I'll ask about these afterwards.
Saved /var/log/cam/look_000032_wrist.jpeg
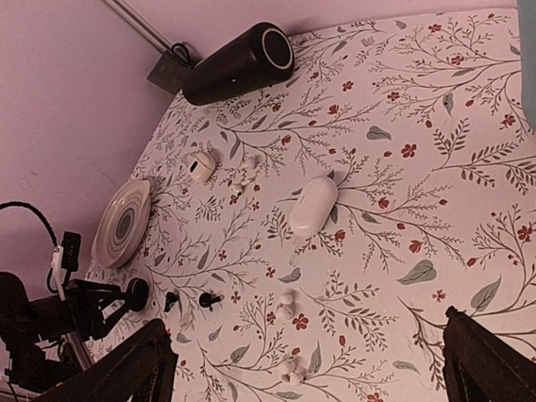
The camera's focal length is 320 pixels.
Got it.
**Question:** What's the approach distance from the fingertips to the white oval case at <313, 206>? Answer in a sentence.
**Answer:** The along-axis distance from the fingertips to the white oval case at <313, 206> works out to 0.213 meters.

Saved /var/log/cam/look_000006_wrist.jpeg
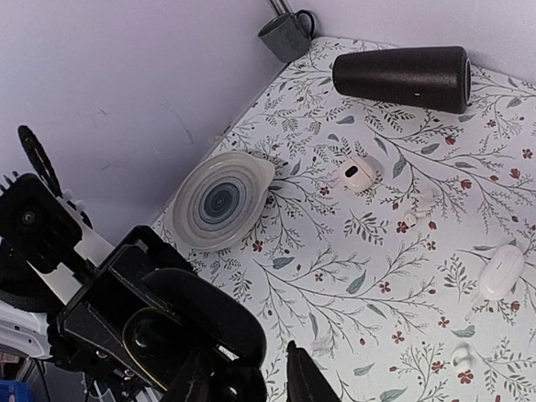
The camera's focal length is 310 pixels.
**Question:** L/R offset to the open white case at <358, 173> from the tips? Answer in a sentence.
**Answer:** Lining my fingers up with the open white case at <358, 173> takes a sideways move of 0.154 meters to the right.

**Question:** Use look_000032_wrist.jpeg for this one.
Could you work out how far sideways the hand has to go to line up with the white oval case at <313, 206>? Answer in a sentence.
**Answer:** With respect to the gripper tips, the lateral displacement of the white oval case at <313, 206> is 0.009 meters to the right.

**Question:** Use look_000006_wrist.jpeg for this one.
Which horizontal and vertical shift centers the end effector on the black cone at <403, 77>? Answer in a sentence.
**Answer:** Aligning the claw with the black cone at <403, 77> in the gripper's frame takes 0.224 meters to the right and 0.085 meters up.

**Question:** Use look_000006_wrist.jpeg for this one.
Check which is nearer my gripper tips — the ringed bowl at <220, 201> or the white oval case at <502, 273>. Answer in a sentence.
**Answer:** Among the ringed bowl at <220, 201> and the white oval case at <502, 273>, the end effector's fingertips are closer to the white oval case.

